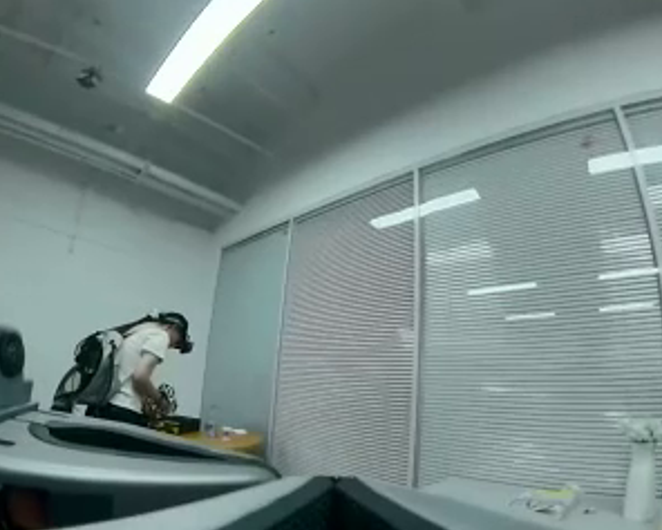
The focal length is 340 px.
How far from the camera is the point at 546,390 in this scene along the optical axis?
1.190m

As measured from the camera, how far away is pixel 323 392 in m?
1.971

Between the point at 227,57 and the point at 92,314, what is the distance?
2.444 meters

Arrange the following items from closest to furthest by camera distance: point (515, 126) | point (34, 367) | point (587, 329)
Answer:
point (587, 329) < point (515, 126) < point (34, 367)

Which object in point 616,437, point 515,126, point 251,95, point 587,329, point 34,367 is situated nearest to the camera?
point 616,437

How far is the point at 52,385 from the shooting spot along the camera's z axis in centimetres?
215.6

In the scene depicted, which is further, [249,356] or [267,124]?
[267,124]

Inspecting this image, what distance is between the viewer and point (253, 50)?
103.21 inches

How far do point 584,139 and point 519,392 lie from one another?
1250 millimetres

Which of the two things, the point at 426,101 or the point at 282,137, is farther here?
the point at 282,137

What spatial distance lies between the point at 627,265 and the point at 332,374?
1633mm

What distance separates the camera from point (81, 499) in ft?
0.202

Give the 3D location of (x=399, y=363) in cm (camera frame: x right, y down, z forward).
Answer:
(36.0, 51.5, 170.1)

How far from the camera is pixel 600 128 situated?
1343mm

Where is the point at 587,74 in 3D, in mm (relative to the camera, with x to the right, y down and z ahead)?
(1334, -1048, 1435)

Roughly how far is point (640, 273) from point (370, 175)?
1682 mm

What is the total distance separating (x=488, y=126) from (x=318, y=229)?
1334 millimetres

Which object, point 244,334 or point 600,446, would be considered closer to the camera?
point 600,446

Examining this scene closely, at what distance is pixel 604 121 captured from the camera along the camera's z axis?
1333 mm

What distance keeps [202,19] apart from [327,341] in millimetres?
2021

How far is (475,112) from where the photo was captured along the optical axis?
6.094 ft

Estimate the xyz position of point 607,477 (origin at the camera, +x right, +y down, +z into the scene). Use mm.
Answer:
(1059, 779, 905)

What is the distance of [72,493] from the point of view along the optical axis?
6.1 cm
